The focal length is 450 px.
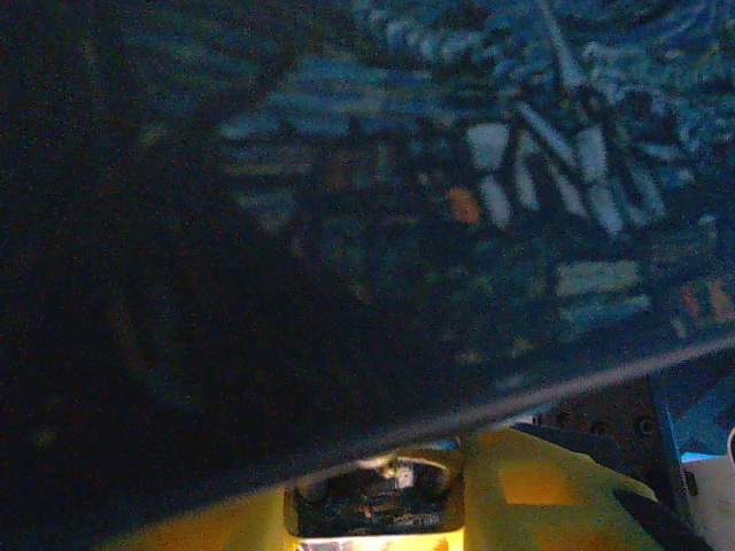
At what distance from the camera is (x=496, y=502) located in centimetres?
6.0

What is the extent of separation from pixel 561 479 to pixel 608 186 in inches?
1.80

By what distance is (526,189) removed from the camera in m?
0.069

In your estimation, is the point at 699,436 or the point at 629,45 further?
the point at 699,436

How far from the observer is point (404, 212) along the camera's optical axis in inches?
2.58

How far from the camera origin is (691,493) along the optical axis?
0.458 ft

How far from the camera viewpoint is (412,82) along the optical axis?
6.6cm

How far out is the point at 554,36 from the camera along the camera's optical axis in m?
0.071

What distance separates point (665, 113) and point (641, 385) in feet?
0.346

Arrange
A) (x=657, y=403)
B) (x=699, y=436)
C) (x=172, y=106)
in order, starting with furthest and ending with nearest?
(x=699, y=436)
(x=657, y=403)
(x=172, y=106)

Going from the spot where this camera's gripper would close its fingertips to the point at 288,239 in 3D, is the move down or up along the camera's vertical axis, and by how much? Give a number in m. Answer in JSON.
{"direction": "up", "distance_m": 0.039}

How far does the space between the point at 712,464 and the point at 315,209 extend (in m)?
0.148

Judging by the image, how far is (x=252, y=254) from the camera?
0.200 ft

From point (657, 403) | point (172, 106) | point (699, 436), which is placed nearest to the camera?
point (172, 106)

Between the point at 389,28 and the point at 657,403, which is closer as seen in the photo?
the point at 389,28

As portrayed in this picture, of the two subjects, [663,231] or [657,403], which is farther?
[657,403]

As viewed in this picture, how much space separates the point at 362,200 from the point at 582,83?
4.2 cm

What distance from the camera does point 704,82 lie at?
76mm

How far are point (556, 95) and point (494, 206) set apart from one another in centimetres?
2.1

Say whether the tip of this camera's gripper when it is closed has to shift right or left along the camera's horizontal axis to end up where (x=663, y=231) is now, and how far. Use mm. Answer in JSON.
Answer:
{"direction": "right", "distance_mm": 47}

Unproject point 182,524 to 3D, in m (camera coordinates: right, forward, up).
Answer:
(-0.022, 0.054, -0.030)

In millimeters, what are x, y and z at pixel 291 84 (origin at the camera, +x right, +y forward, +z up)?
(-10, 61, 26)

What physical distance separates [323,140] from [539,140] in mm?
34

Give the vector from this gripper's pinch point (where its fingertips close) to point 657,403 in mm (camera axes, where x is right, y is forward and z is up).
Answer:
(93, 50, -7)

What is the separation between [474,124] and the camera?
0.222ft

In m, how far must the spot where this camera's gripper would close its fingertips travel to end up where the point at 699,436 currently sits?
0.648

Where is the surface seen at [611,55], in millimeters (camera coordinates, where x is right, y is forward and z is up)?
(40, 73, 36)
